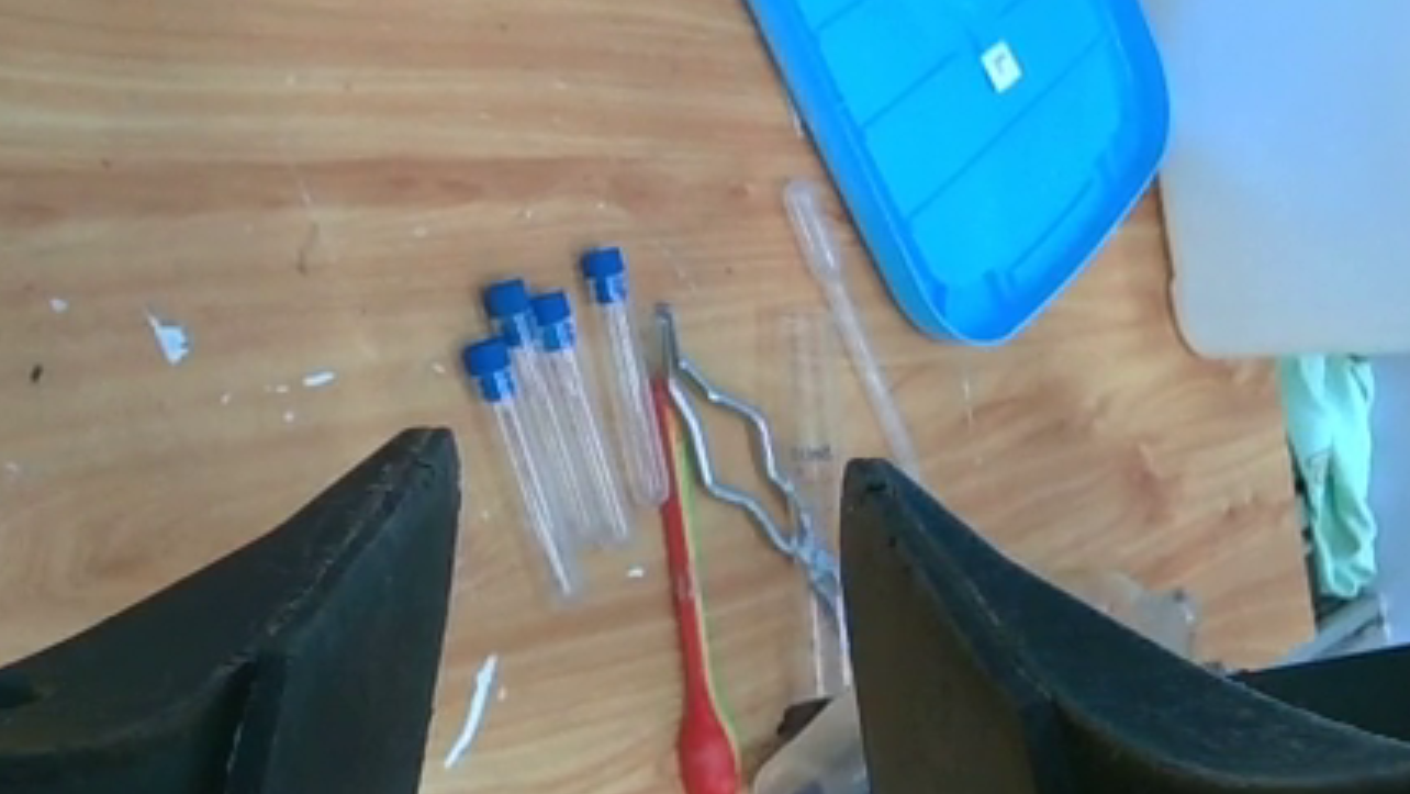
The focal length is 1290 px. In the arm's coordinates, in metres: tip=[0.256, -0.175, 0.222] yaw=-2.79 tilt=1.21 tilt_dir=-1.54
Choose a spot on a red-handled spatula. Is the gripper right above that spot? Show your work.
Red-handled spatula: pixel (686, 630)
Going straight down, the gripper lands at: (89, 520)
Gap right in the picture: about 0.194 m
Gap up in the picture: about -0.024 m
Picture right, in the arm's axes = (cos(yaw), sin(yaw)) = (cos(-2.79), sin(-2.79)) = (-0.939, -0.344)
Picture up, in the arm's axes = (-sin(yaw), cos(yaw)) = (0.344, -0.939)
Move = gap right * picture right + gap up * picture up = 0.194 * (-0.939, -0.344) + (-0.024) * (0.344, -0.939) = (-0.190, -0.044) m
Goal = tip + move = (0.256, -0.175) + (-0.190, -0.044) = (0.066, -0.219) m
Distance to move = sqrt((-0.190)^2 + (-0.044)^2) = 0.195 m
Lined up (within 0.02 m)? 0.195 >= 0.02, so no
